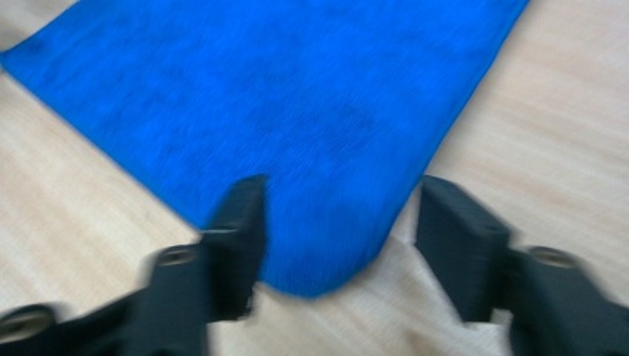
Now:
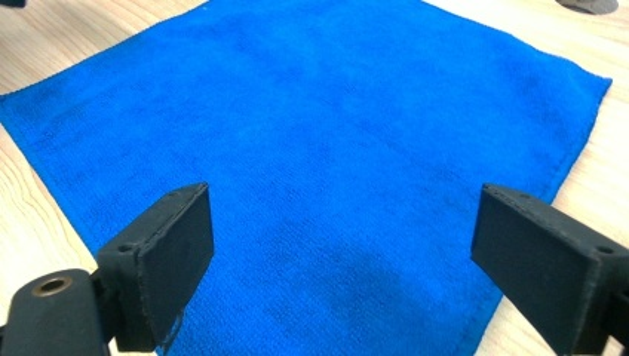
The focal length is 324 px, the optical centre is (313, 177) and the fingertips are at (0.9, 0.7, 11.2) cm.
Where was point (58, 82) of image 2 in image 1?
[47, 33]
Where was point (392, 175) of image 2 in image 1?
[357, 49]
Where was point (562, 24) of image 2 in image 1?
out of view
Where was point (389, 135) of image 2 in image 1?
[352, 17]
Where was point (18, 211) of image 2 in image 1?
[41, 139]
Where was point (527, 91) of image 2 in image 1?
out of view
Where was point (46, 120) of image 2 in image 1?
[45, 65]
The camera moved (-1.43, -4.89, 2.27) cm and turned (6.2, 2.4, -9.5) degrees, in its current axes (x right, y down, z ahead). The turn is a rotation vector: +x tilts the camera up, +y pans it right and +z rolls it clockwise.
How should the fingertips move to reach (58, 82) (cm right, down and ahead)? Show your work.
Match in image 1: (47, 33)
Lens distortion: small
Without the rotation = (47, 33) rotated by (-6.2, -2.4, 9.5) degrees = (62, 27)
Shift in y = 27 − 82 = -55 px
Pixels from centre = 27 − 177 = -150 px
Depth = (focal length × move down − pixels from centre × move ahead) / shift = (324 × (-4.89) − (-150) × 2.27) / (-55) = (-1584.36 − (-340.5)) / (-55) = -1243.86 / (-55) = 22.6 cm
Right of the camera ≈ -18.1 cm
Down from the camera ≈ -6.7 cm
Offset = (right, down, depth) − fingertips = (-18.1, -6.7, 22.6) − (0.9, 0.7, 11.2) = (-19.0, -7.4, 11.4) cm
If I closed now, would that point be between the fingertips? no
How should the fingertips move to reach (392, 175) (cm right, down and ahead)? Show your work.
Match in image 1: (357, 49)
Lens distortion: small
Without the rotation = (357, 49) rotated by (-6.2, -2.4, 9.5) degrees = (359, 96)
Shift in y = 96 − 175 = -79 px
Pixels from centre = 96 − 177 = -81 px
Depth = (focal length × move down − pixels from centre × move ahead) / shift = (324 × (-4.89) − (-81) × 2.27) / (-79) = (-1584.36 − (-183.87)) / (-79) = -1400.49 / (-79) = 17.7 cm
Right of the camera = (x − centre x) × depth / focal length = (392 − 313) × 17.7 / 324 = 4.3 cm
Down from the camera = (y − centre y) × depth / focal length = (175 − 177) × 17.7 / 324 = -0.1 cm
Offset = (right, down, depth) − fingertips = (4.3, -0.1, 17.7) − (0.9, 0.7, 11.2) = (3.4, -0.8, 6.5) cm
If I closed now, would that point be between the fingertips? no
